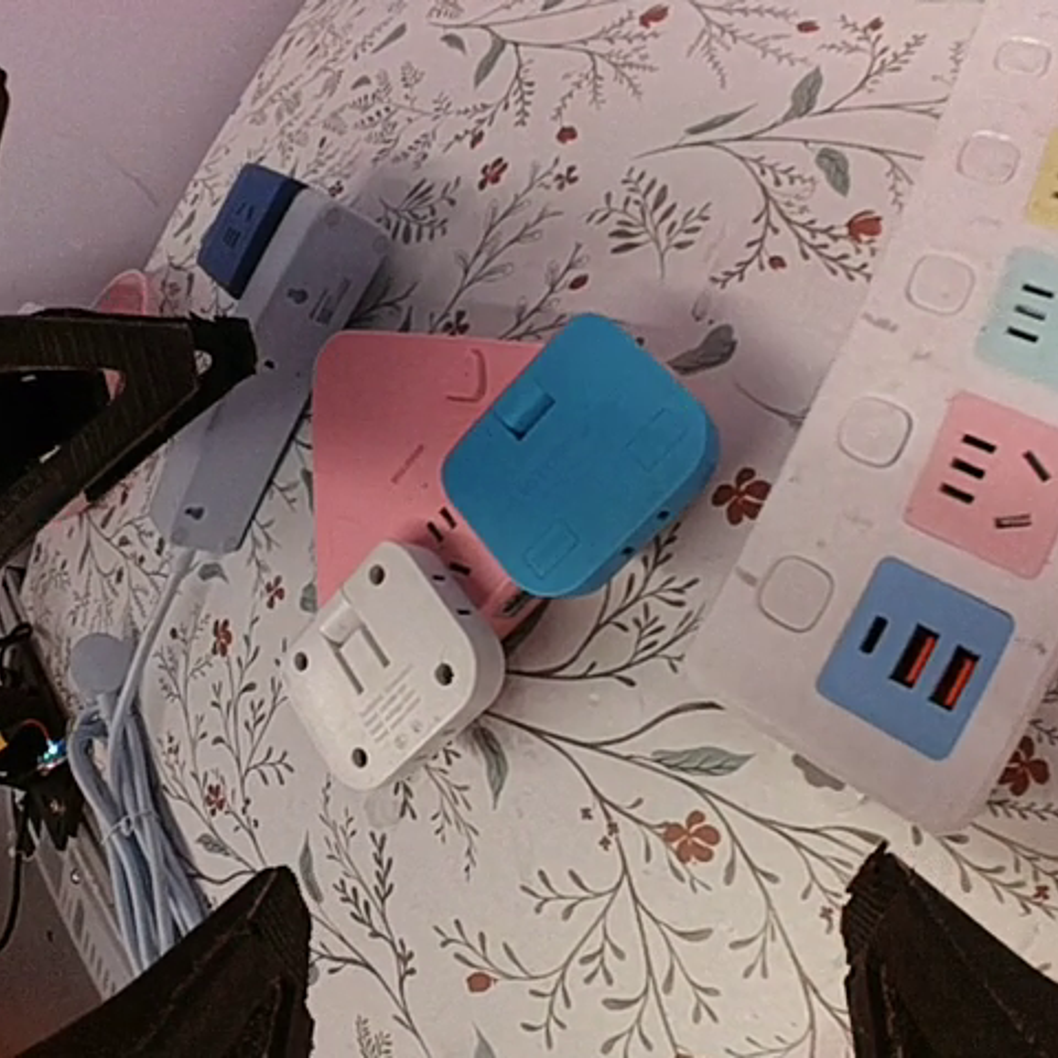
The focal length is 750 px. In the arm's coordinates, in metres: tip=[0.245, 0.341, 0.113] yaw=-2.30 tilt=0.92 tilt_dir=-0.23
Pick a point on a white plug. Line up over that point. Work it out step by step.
White plug: at (400, 662)
Going straight down, the gripper lands at: (796, 837)
Gap right in the picture ≈ -0.093 m
Gap up in the picture ≈ 0.050 m
Picture right, in the arm's axes = (cos(yaw), sin(yaw)) = (cos(-2.30), sin(-2.30)) = (-0.666, -0.746)
Picture up, in the arm's axes = (-sin(yaw), cos(yaw)) = (0.746, -0.666)
Move = gap right · picture right + gap up · picture up = -0.093 · (-0.666, -0.746) + 0.050 · (0.746, -0.666) = (0.099, 0.036) m
Goal = tip + move = (0.245, 0.341) + (0.099, 0.036) = (0.344, 0.377) m
Distance to move = √(0.099² + 0.036²) = 0.105 m
Already lined up (within 0.02 m)? 0.105 ≥ 0.02, so no
